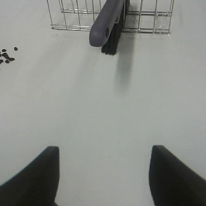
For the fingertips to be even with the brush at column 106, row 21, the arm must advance 29.2 cm.
